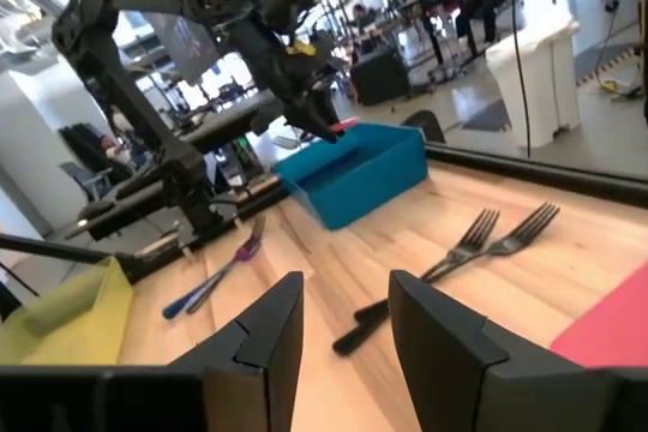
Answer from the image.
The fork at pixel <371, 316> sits 256 mm from the gripper's fingertips.
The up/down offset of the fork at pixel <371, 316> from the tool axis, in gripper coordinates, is 150 mm down.
